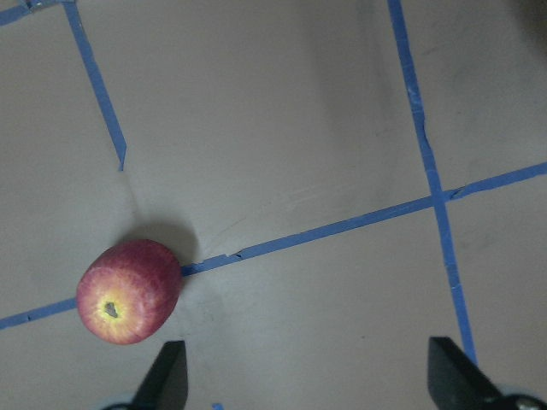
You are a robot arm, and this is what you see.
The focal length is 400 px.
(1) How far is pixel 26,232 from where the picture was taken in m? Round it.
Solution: 0.34 meters
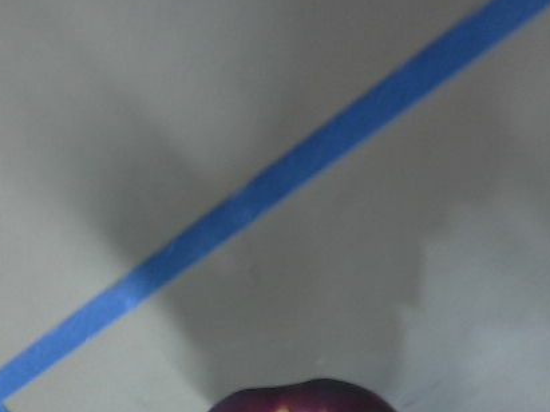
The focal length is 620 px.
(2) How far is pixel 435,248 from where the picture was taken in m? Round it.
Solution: 0.18 meters
